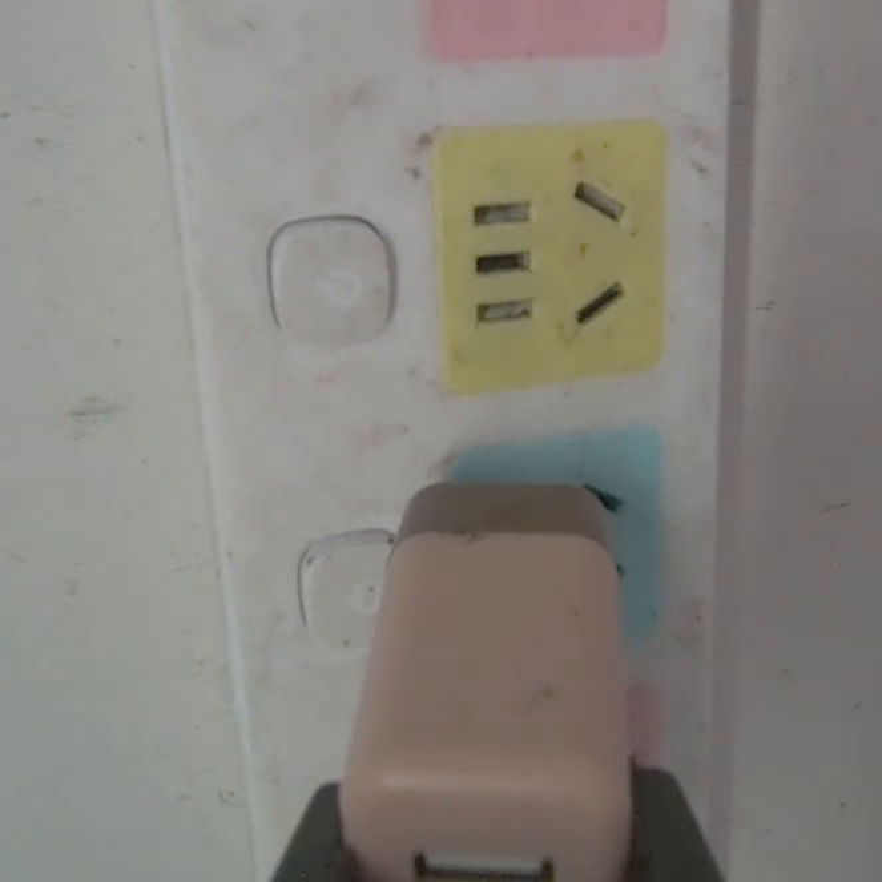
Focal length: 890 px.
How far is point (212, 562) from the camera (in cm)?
15.5
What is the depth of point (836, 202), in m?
0.183
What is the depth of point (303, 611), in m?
0.131
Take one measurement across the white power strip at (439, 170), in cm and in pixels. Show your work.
Real span ~ 8.5 cm
Edge pixels: (174, 170), (728, 170)
Span in pixels = 728 - 174 = 554 px
